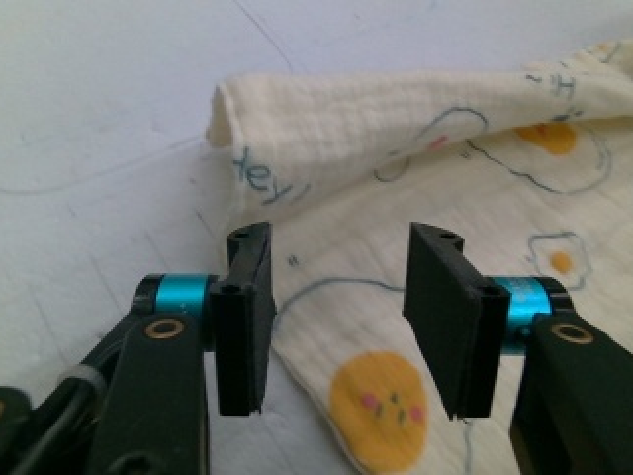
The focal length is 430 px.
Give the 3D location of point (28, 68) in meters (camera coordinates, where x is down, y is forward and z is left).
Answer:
(-0.070, 0.172, 0.119)

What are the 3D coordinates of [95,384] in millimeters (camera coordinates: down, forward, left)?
(22, 62, 33)

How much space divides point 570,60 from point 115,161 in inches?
10.05

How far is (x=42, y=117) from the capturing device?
162 millimetres

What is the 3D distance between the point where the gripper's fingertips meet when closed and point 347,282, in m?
0.05

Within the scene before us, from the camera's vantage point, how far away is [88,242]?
142mm

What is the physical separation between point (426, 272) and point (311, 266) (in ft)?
0.23

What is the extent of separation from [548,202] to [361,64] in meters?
0.12

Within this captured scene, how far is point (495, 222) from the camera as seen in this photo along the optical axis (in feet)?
0.63

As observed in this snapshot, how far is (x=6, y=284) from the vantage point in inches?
5.10

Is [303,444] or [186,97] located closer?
[303,444]

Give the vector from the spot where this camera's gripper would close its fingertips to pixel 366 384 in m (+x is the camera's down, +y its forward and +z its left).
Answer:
(0.041, 0.029, -0.012)

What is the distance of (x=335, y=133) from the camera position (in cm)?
14.6

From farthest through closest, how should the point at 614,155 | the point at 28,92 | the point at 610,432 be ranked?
the point at 614,155 → the point at 28,92 → the point at 610,432

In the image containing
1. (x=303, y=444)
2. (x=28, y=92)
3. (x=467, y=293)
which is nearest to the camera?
(x=467, y=293)

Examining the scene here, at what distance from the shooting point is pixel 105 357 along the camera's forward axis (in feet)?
0.22

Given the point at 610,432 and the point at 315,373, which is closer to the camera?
the point at 610,432

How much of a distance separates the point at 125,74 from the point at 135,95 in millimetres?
14

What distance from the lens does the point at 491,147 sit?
21.7 cm

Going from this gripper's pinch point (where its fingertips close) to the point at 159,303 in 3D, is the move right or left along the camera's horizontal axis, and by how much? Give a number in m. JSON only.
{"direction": "left", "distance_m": 0.034}

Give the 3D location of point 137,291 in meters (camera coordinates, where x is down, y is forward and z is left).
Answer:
(0.010, 0.080, 0.034)

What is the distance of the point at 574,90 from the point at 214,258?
188 millimetres

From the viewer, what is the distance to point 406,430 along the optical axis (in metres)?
0.14

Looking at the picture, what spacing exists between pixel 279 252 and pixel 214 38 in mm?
119

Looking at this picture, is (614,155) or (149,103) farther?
(614,155)

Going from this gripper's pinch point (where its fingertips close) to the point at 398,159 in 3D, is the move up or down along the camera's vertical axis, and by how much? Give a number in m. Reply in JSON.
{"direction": "up", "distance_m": 0.040}

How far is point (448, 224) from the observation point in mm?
185
